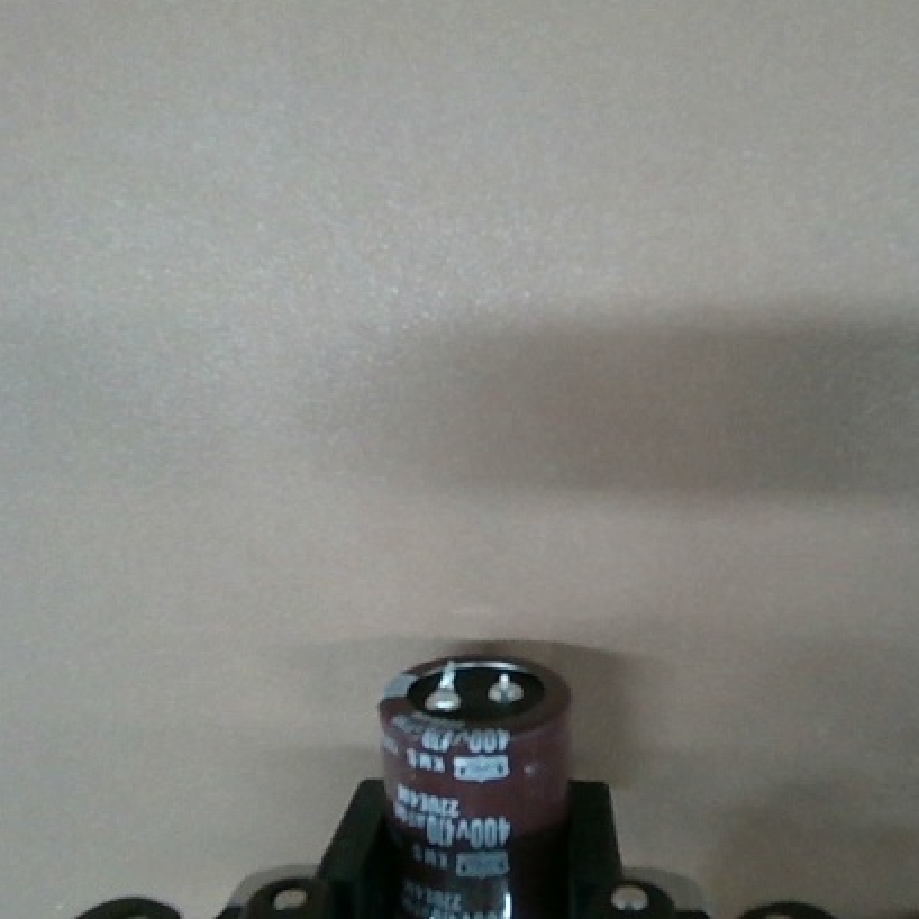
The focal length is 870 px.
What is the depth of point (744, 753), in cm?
16.1
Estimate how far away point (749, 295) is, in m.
0.145
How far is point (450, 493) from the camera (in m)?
0.158
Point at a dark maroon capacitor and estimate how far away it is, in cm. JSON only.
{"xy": [475, 726], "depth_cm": 12.6}
